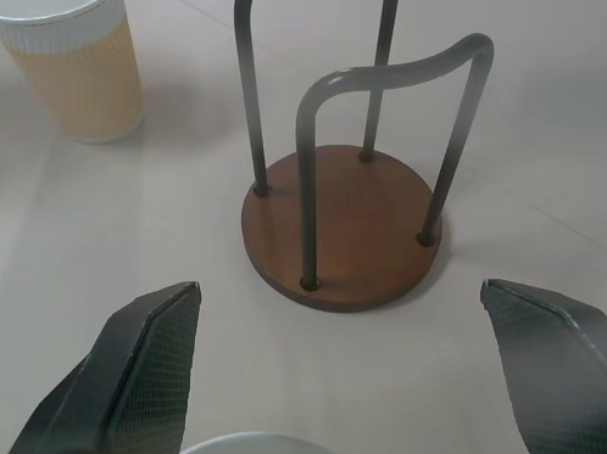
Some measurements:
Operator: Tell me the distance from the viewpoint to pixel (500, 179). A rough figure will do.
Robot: It's roughly 0.28 metres from the lens.
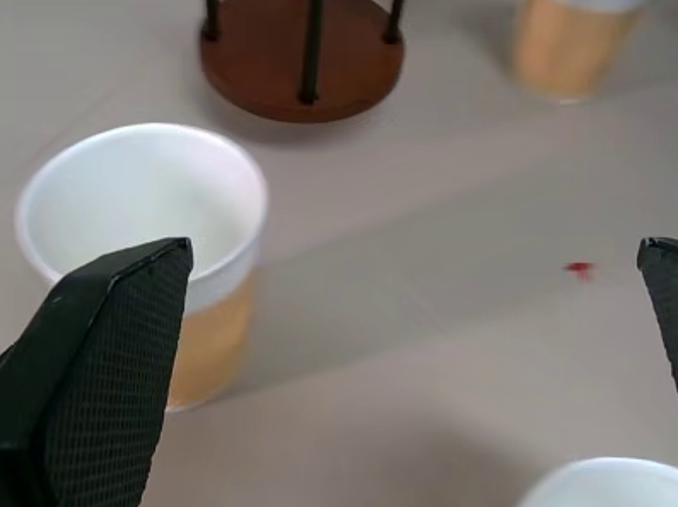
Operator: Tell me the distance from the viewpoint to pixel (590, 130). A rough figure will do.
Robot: It's roughly 0.37 metres from the lens.
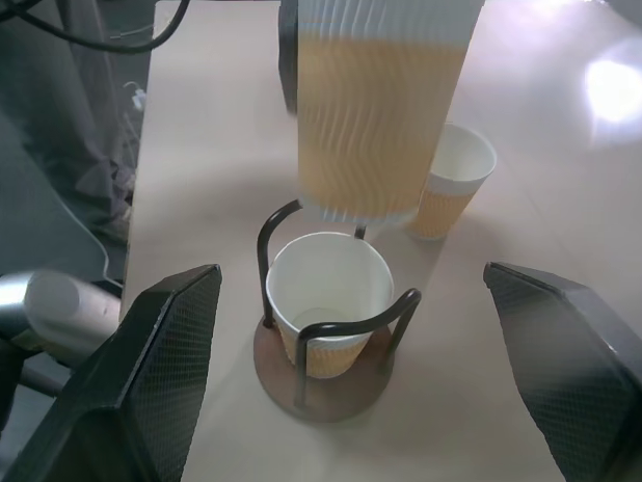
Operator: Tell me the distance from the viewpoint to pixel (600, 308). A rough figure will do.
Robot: It's roughly 0.07 metres from the lens.
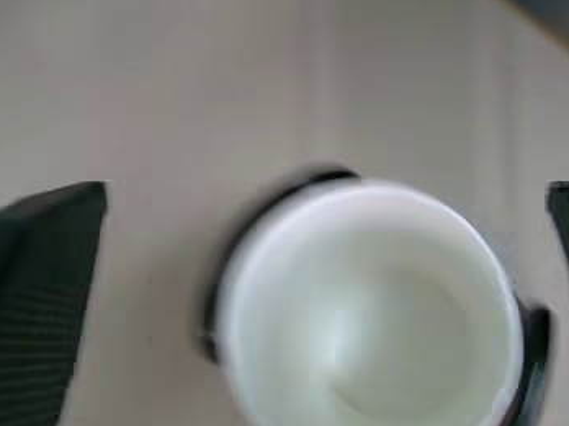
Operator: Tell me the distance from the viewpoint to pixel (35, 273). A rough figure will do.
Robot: It's roughly 0.07 metres from the lens.
